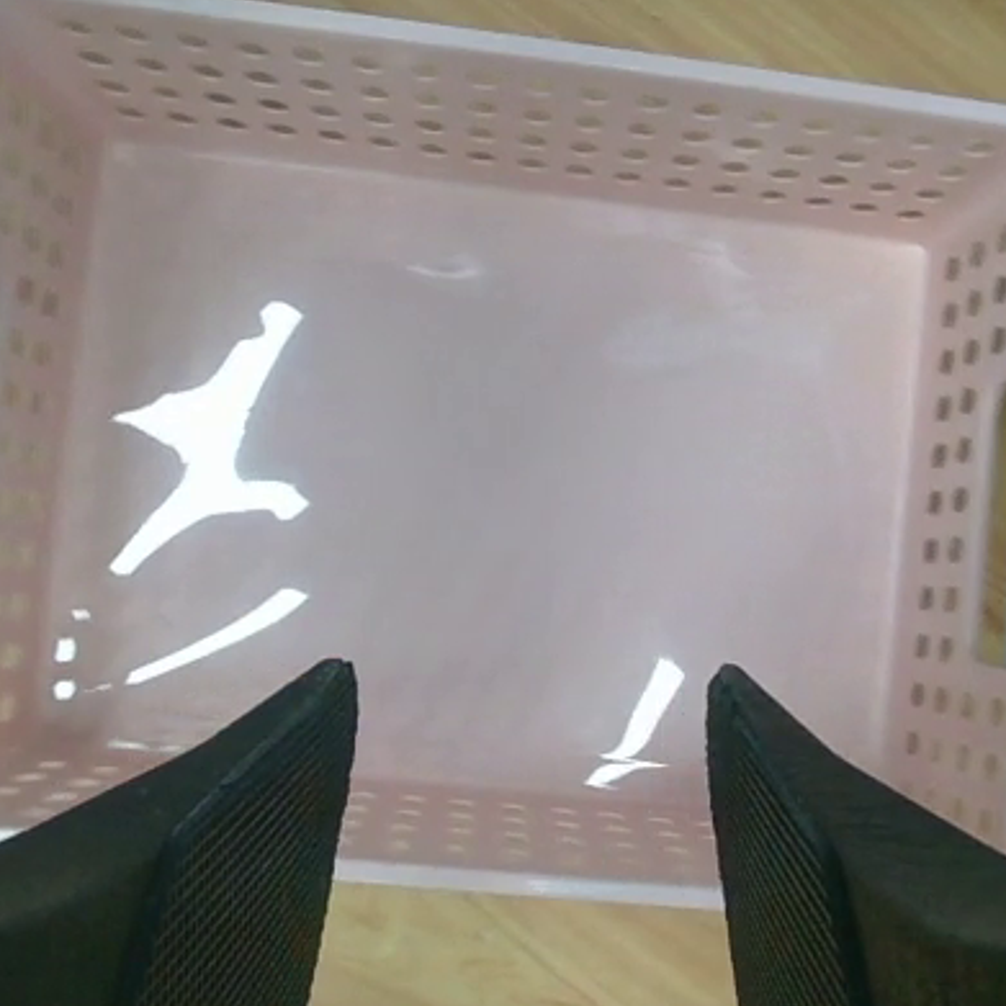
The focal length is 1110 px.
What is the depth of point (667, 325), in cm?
35.9
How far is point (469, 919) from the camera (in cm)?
34.7
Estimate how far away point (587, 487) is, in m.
0.355
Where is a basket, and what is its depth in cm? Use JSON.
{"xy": [515, 343], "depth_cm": 35.5}
